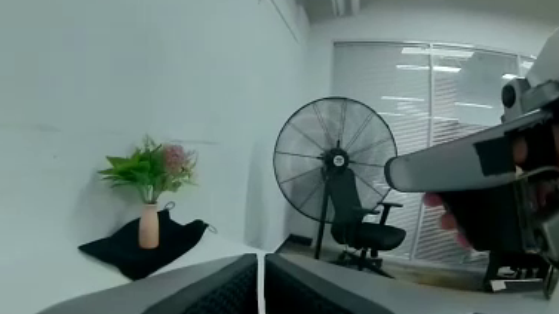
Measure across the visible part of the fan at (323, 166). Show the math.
True span ≈ 75.8 cm
Edge pixels: (284, 195), (386, 123)
Span in pixels = √((386 − 284)² + (195 − 123)²) = 125 px
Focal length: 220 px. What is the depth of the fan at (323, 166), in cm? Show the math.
Depth = focal length × true span / span in pixels = 220 × 75.8 / 125 = 133.4 cm
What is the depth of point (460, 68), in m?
1.765
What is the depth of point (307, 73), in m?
2.404
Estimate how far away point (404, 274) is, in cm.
173.5
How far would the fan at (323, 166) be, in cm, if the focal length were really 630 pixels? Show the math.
Depth = focal length × true span / span in pixels = 630 × 75.8 / 125 = 382.0 cm
